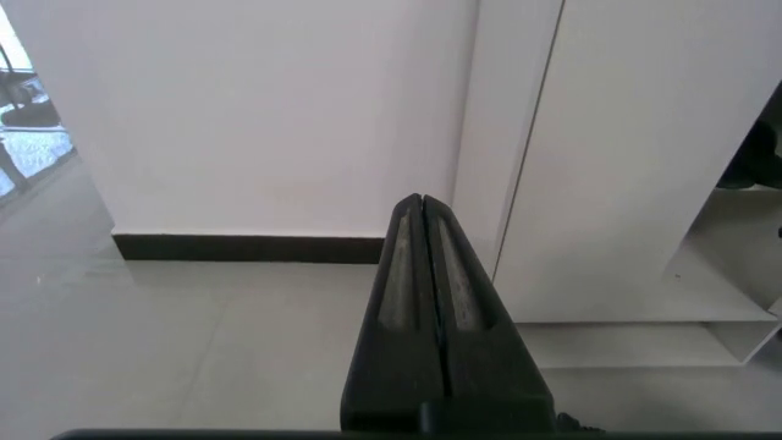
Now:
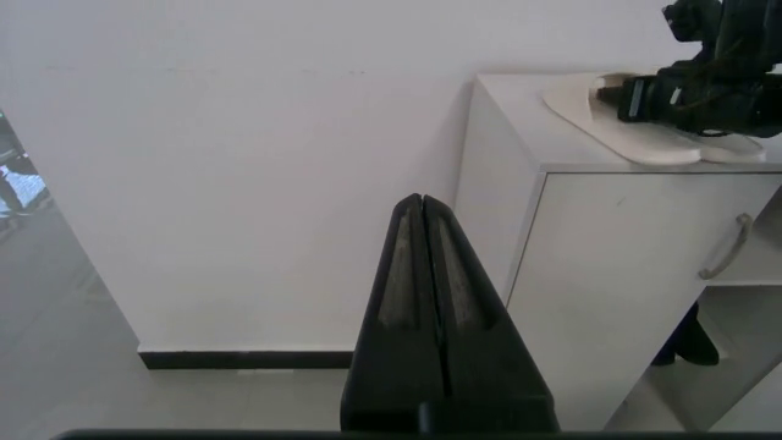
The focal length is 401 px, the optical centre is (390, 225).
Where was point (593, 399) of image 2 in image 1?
[657, 211]
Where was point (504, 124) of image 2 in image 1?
out of view
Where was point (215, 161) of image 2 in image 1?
out of view
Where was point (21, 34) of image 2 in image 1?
out of view
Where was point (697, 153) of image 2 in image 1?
out of view
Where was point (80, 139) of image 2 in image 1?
out of view
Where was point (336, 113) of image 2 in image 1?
out of view
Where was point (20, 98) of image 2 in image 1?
out of view
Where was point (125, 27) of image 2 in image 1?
out of view
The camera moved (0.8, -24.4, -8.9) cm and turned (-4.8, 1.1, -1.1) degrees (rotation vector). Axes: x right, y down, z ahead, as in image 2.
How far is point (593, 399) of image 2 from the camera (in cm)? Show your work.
Match in image 1: (657, 211)
Lens distortion: small
Corrected for the turn = (657, 211) rotated by (4.8, -1.1, 1.1) degrees = (648, 183)
Parallax in y = 183 - 399 = -216 px
Pixels from centre = 183 - 225 = -42 px
Depth = (focal length * move down - pixels from centre * move ahead) / parallax = (401 * (-24.4) - (-42) * (-8.9)) / (-216) = (-9784.4 - 373.8) / (-216) = -10158.2 / (-216) = 47.0 cm
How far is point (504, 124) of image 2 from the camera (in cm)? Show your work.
Match in image 1: out of view, so can't triangulate
Depth by eye: about 32.6 cm
